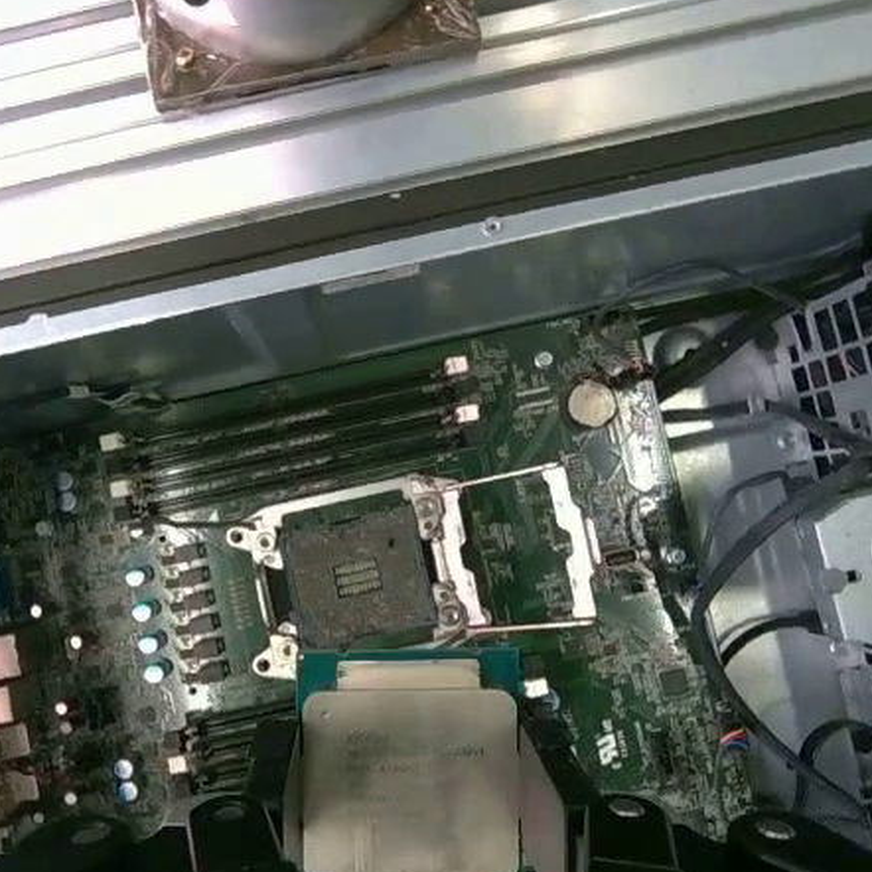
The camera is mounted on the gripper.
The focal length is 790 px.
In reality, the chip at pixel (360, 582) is 2.3 in wide.
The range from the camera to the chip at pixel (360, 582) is 13.1 in.
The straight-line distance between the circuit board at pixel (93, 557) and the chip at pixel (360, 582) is 4.6 in.
